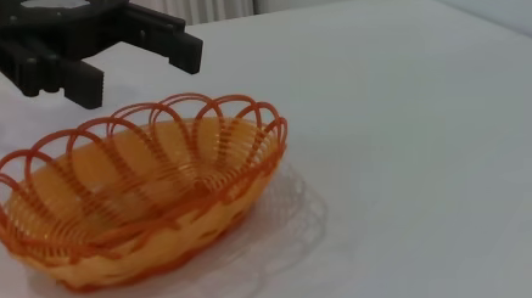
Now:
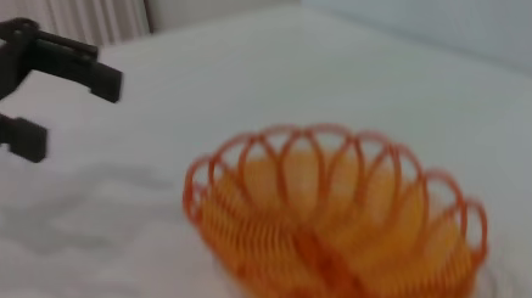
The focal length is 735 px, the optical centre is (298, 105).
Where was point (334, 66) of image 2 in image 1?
[449, 57]
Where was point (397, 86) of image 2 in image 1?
[517, 85]
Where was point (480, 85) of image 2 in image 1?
out of view
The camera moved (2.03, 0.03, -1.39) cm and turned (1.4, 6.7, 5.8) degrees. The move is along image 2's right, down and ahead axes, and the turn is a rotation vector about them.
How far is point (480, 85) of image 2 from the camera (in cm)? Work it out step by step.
Same point in image 1: out of view, so can't triangulate
Depth ≈ 63.1 cm
